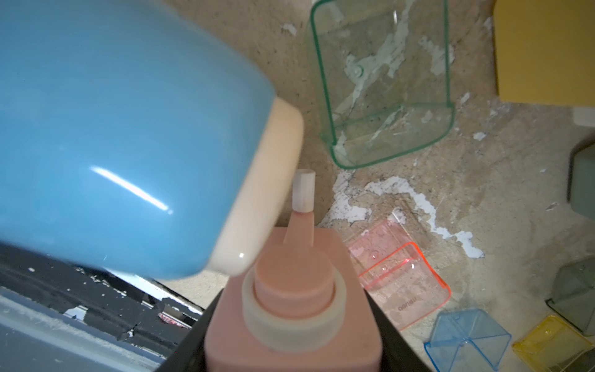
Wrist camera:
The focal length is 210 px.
Operator: Which is further into the scene, the spot at pixel (246,42) or the spot at pixel (467,110)?
Robot: The spot at pixel (467,110)
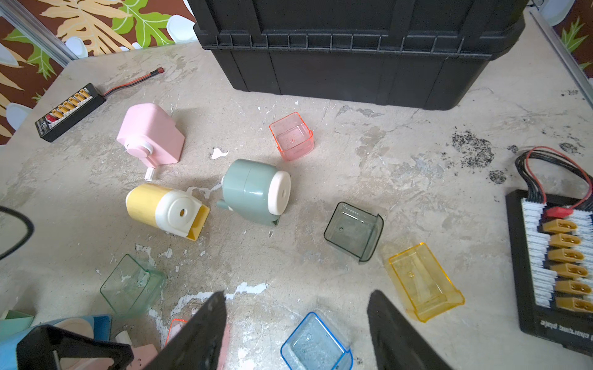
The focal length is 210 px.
Operator: Which is further into the scene, the blue tray at (316,344) or the spot at pixel (70,266)?
Robot: The spot at pixel (70,266)
